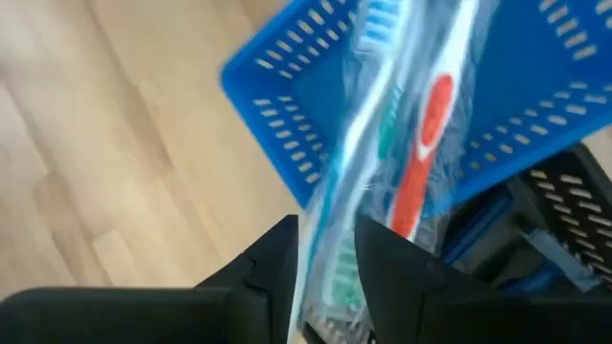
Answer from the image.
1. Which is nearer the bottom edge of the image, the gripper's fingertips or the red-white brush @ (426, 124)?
the gripper's fingertips
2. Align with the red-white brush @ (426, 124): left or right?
right
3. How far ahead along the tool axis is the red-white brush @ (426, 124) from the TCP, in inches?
about 1.1 inches
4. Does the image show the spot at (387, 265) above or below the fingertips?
below
